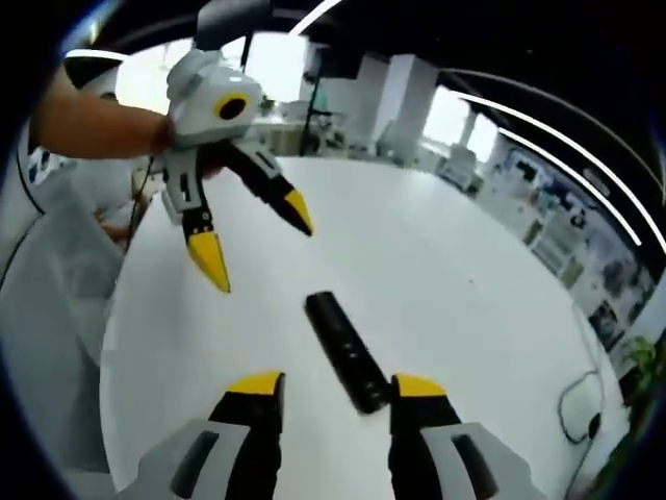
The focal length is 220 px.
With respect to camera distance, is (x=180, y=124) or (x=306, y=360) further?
(x=306, y=360)

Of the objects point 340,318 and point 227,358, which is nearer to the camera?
point 227,358

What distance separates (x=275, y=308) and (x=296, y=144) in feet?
7.052

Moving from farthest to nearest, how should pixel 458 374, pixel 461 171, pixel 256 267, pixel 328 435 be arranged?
pixel 461 171, pixel 256 267, pixel 458 374, pixel 328 435

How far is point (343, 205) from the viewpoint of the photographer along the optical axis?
49.0cm

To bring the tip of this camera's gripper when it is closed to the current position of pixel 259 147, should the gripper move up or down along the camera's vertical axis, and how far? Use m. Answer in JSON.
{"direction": "up", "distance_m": 0.173}

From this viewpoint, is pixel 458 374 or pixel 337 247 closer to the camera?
pixel 458 374

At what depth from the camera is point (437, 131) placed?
324.6 centimetres

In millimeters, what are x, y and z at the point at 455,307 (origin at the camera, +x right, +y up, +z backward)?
(195, -67, -313)

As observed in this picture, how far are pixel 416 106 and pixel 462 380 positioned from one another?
394.1 centimetres

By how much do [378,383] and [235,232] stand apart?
0.312 metres

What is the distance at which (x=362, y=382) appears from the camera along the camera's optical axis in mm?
192

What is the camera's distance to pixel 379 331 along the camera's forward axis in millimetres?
257

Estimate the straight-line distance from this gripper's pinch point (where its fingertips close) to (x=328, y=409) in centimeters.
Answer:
9.7

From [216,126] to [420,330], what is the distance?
1.049 feet

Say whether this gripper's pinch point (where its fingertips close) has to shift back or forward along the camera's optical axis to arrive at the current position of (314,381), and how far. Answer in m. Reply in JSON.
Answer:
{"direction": "forward", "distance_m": 0.070}

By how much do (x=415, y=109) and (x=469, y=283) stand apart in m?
3.722

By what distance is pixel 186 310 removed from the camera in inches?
8.61

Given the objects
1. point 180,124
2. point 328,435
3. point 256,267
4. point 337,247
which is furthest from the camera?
point 337,247

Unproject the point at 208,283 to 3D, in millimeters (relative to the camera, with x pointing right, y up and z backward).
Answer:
(-165, -23, -256)

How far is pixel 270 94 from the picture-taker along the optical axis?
95.41 inches

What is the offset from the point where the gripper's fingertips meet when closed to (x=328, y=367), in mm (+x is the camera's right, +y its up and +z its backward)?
(-18, -50, -85)

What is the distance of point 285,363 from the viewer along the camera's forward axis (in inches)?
8.13

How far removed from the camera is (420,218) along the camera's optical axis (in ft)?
1.765

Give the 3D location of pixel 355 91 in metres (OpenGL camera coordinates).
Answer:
(0.337, 2.808, -2.710)

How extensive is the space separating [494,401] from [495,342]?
108mm

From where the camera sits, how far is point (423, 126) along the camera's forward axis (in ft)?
10.037
